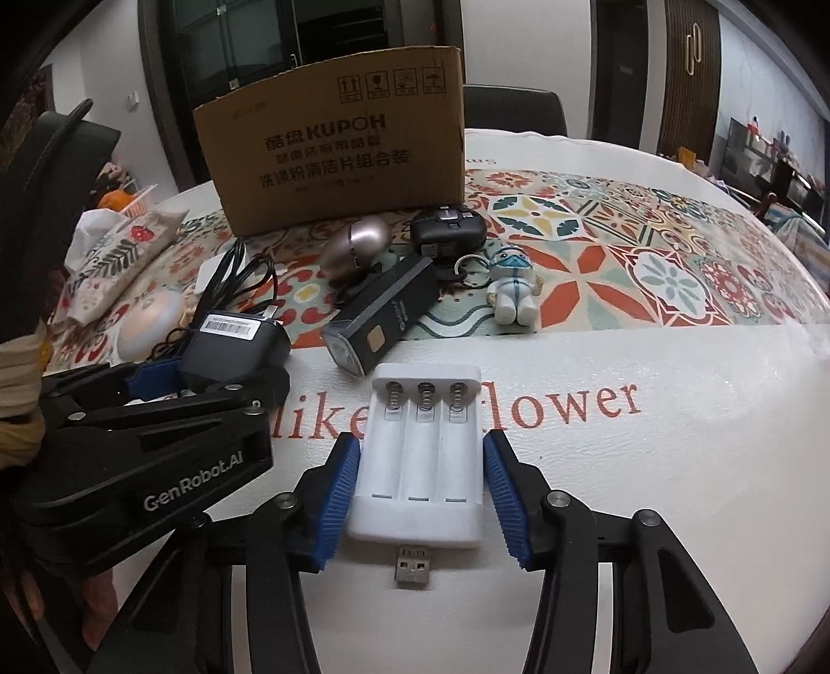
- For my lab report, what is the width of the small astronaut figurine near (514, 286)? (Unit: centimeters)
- 2.9 centimeters
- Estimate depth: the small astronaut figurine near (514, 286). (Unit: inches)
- 6.3 inches
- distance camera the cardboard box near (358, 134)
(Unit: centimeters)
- 20.2 centimeters
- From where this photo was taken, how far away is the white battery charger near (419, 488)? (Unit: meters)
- 0.104 meters
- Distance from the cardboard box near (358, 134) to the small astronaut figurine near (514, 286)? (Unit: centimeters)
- 17.2 centimeters
